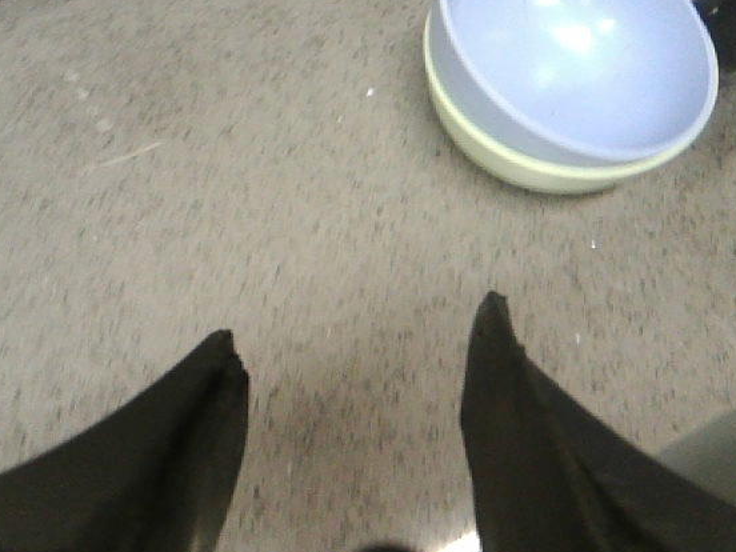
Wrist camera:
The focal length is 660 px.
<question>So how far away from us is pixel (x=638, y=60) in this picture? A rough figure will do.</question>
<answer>Around 0.33 meters.</answer>
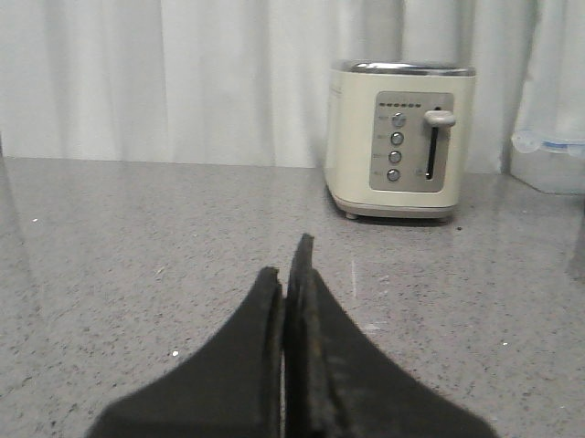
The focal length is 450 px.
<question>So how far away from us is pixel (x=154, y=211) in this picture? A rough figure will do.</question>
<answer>Around 0.55 meters.</answer>
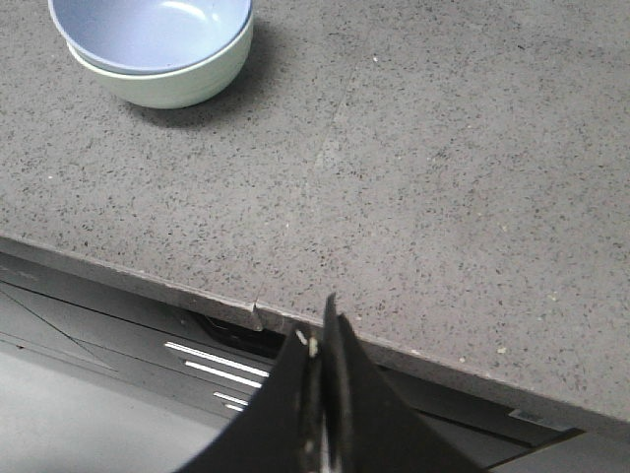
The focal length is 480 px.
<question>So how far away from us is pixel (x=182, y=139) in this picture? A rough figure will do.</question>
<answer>Around 0.35 meters.</answer>
